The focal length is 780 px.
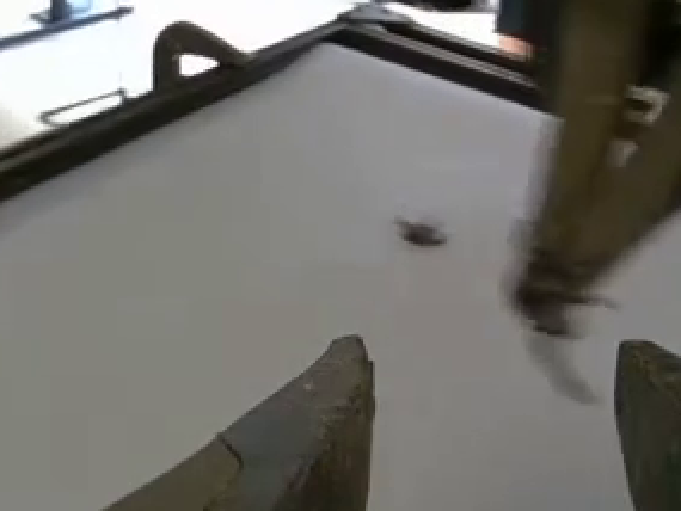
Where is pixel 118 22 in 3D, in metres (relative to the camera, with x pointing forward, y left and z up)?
(2.973, 0.833, 0.881)

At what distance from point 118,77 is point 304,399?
2665 mm

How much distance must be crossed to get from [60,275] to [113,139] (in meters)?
0.136

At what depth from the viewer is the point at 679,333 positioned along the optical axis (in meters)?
0.405

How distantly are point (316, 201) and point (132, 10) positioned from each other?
2834mm

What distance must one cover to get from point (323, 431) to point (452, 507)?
0.238 metres

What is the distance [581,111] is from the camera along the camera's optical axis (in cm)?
15.1

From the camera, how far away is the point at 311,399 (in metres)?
0.084

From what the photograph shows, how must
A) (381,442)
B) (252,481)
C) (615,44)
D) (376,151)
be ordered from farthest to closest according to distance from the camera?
1. (376,151)
2. (381,442)
3. (615,44)
4. (252,481)

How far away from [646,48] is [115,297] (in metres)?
0.287

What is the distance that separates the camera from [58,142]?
0.464m

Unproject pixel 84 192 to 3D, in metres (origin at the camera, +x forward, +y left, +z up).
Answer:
(0.448, 0.143, 0.036)

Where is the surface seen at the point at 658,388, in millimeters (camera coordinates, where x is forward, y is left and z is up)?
(83, -35, -15)

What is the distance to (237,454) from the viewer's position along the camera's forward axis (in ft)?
0.237

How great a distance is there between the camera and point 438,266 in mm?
430

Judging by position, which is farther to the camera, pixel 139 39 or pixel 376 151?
pixel 139 39

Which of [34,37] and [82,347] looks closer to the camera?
[82,347]

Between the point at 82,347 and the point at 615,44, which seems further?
the point at 82,347

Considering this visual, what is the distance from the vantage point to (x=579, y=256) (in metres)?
0.140

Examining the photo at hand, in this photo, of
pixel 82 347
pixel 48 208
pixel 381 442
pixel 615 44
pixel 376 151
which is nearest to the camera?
pixel 615 44

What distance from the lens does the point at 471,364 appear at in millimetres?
364

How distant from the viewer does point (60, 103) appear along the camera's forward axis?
2.364m

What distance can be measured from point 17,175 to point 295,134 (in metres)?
0.182
